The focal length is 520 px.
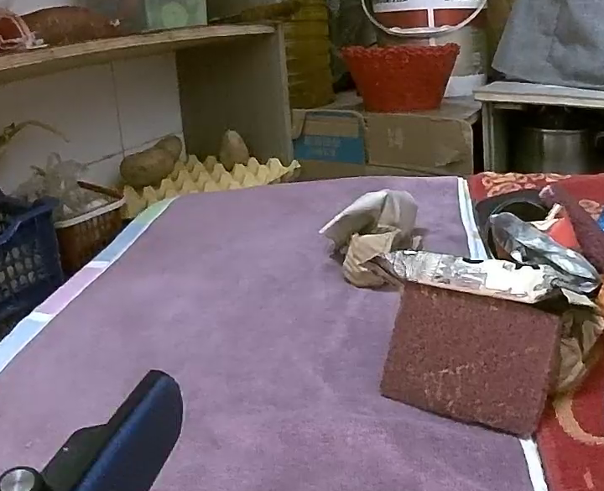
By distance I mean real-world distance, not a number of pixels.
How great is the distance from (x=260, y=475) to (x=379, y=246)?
19.3 cm

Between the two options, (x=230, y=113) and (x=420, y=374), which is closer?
(x=420, y=374)

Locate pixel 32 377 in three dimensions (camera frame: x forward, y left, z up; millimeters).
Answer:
(313, 187, -89)

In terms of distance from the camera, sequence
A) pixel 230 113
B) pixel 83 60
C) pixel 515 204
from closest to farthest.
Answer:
pixel 515 204
pixel 83 60
pixel 230 113

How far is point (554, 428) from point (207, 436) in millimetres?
172

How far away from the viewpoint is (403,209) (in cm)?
41.3

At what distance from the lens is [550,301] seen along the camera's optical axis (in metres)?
0.22

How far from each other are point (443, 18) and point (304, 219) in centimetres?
73.6

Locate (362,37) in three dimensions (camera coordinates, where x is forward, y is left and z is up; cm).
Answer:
(114.6, -13.2, 48.9)

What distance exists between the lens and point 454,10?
100.3 cm

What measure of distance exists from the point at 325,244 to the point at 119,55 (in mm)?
503

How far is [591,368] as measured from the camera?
24.8 centimetres

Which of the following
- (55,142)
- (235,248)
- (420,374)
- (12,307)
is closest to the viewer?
(420,374)

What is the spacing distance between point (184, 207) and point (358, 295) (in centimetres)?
30.5

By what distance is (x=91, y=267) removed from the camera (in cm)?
48.3

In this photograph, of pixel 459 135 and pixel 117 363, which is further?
pixel 459 135

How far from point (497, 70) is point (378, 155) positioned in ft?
1.46

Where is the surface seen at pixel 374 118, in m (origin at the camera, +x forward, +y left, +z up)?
(0.890, -0.125, 0.223)

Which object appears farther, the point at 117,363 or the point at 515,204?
the point at 515,204

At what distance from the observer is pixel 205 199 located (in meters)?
0.62

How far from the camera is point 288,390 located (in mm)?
278

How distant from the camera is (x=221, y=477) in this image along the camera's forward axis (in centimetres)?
22.2

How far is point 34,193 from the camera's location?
66.5cm
